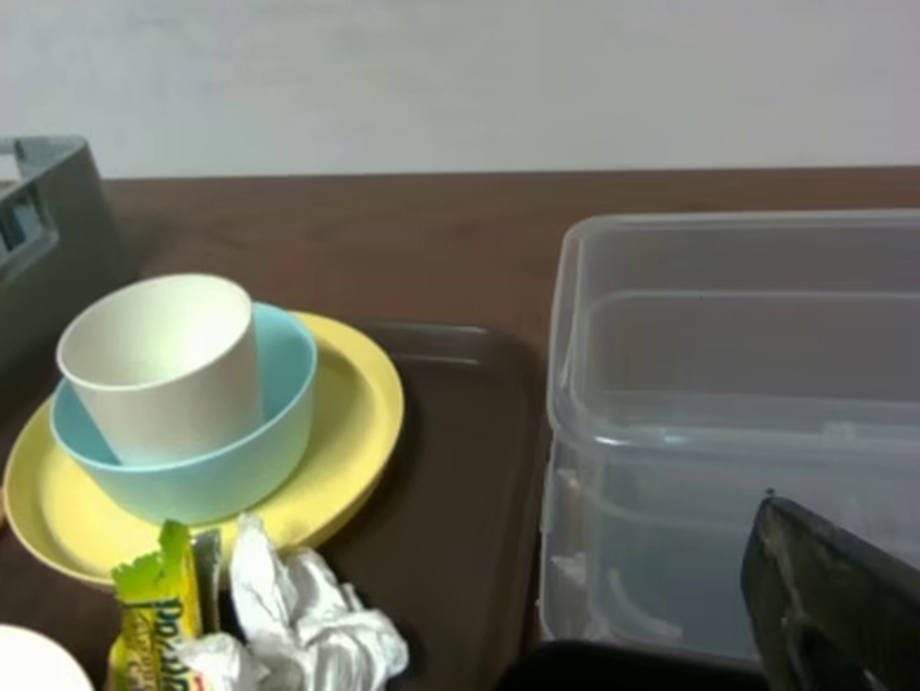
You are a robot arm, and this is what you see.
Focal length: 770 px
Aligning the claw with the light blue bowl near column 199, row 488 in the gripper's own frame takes 6.3 cm to the left and 12.9 cm down.
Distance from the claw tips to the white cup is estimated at 24.1 cm.
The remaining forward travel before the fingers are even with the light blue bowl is 17.0 cm.
